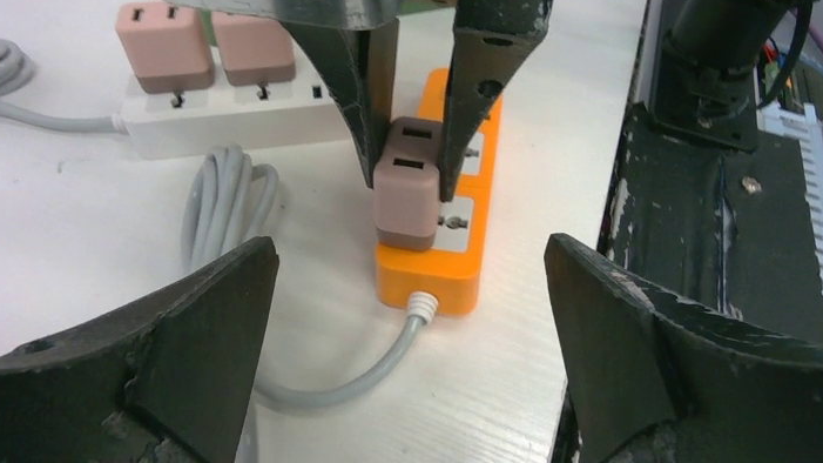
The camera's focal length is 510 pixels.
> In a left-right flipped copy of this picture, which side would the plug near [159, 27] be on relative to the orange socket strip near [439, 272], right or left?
right
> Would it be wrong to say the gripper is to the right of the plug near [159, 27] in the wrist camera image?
no
